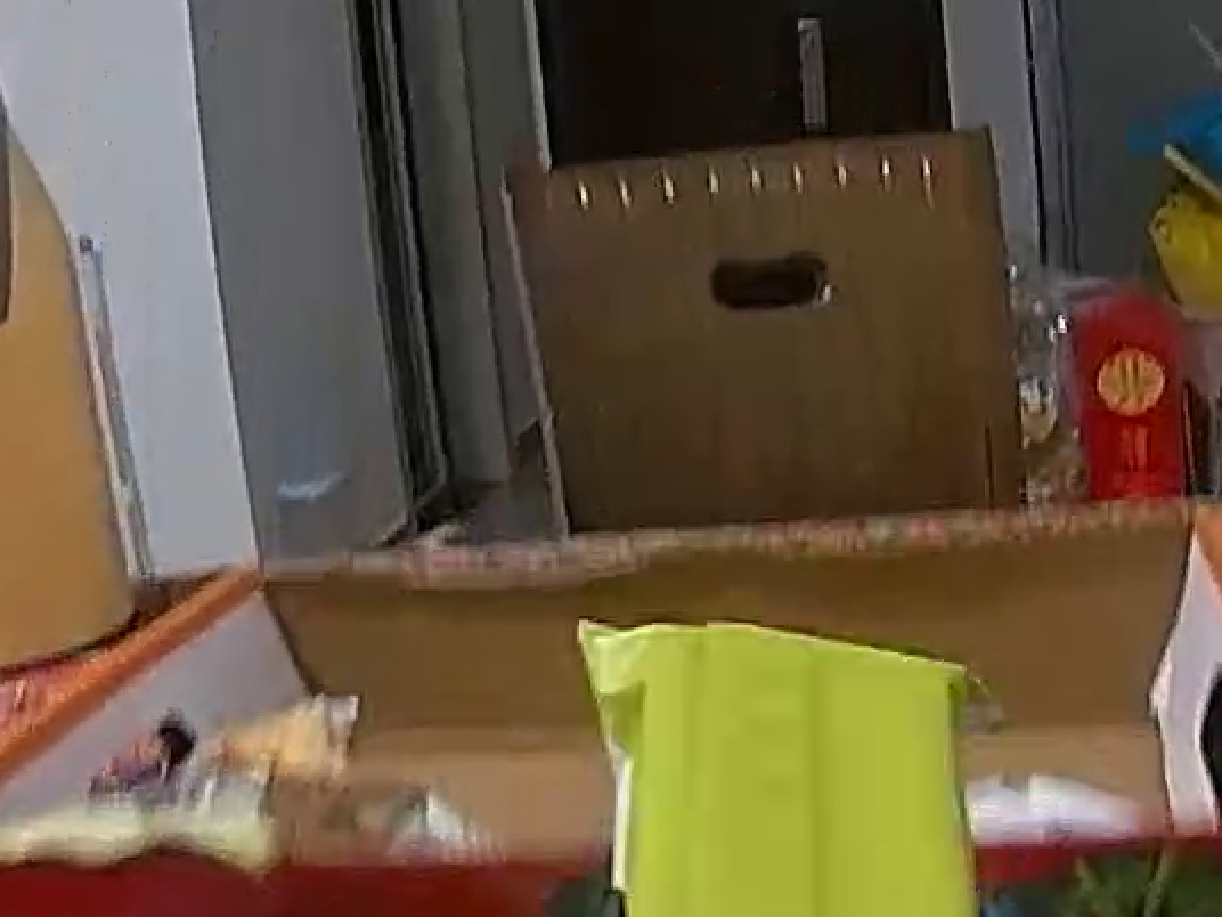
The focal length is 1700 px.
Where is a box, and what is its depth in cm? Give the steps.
Location: (753, 329)
Edge pixels: (540, 351), (1010, 317)
Size in pixels = sqrt((1010 - 540)^2 + (351 - 317)^2) = 471 px
Real size: about 37.0 cm
Depth = focal length * real size / size in pixels = 1700 * 37.0 / 471 = 133.5 cm
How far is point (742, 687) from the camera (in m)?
0.15
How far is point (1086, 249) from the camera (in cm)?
313.2
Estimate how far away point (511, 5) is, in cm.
471.4
